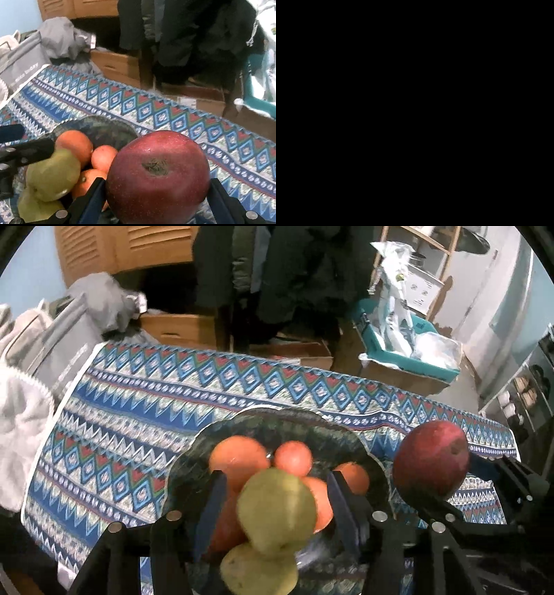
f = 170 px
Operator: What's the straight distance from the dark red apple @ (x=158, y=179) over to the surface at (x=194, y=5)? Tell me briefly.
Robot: That's roughly 47.1 cm.
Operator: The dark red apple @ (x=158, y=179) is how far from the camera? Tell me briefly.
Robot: Roughly 8.4 cm.
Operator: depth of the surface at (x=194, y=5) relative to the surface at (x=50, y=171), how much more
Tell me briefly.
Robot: By about 22.6 cm.
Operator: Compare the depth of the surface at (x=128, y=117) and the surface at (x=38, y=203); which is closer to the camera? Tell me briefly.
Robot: The surface at (x=38, y=203), it seems.
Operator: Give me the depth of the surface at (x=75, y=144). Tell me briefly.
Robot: 25.0 cm or so.
